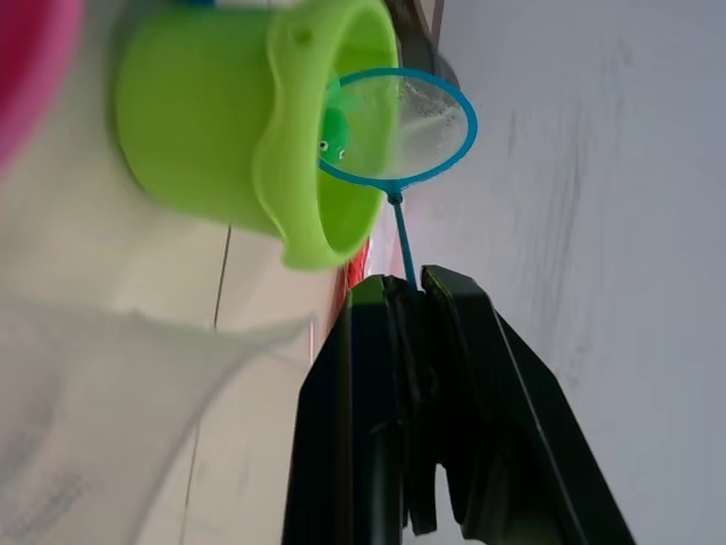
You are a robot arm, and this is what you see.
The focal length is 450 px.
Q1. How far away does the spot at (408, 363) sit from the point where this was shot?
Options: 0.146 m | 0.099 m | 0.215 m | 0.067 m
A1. 0.067 m

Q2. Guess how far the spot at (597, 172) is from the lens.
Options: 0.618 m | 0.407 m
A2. 0.618 m

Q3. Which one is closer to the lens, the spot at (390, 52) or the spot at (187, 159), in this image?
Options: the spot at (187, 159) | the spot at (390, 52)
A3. the spot at (187, 159)

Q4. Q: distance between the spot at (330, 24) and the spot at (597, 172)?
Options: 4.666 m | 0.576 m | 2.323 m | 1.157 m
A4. 0.576 m

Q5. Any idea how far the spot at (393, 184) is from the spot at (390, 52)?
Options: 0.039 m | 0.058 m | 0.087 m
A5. 0.087 m

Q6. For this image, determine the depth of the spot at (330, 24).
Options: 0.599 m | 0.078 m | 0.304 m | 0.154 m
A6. 0.154 m

